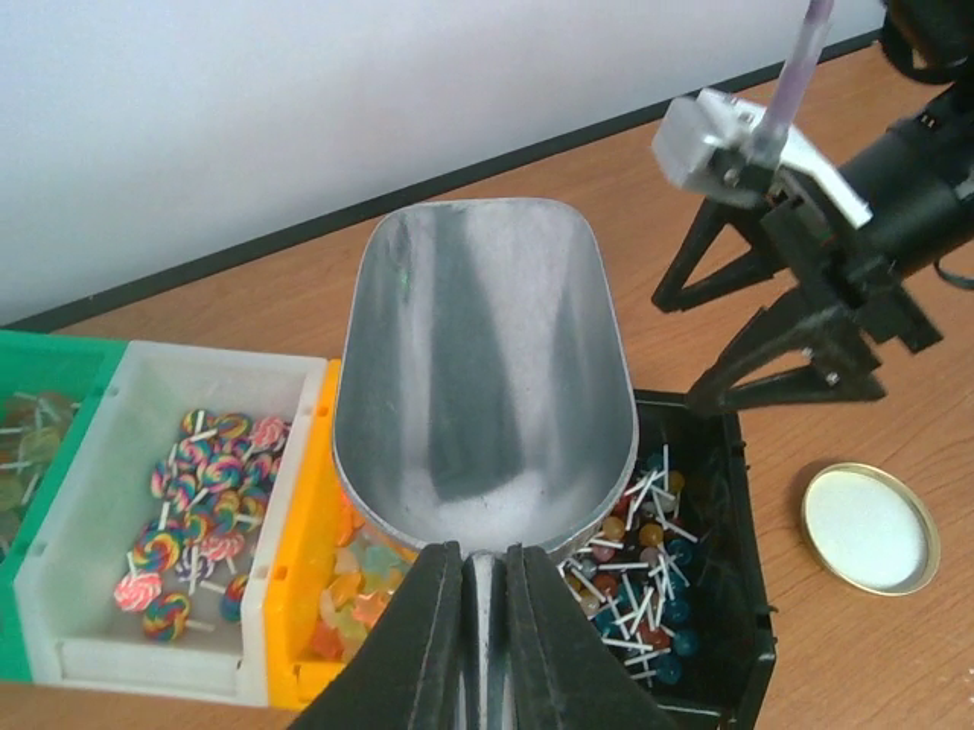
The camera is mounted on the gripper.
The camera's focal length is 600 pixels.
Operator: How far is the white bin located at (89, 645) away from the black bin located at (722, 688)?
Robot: Approximately 32.2 centimeters.
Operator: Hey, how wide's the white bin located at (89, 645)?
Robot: It measures about 11.8 centimeters.
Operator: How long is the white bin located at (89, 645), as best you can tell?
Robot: close to 18.2 centimeters
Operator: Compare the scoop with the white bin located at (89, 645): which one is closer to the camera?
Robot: The scoop is the nearer one.
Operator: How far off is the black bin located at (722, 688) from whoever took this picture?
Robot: 30.3 centimeters.
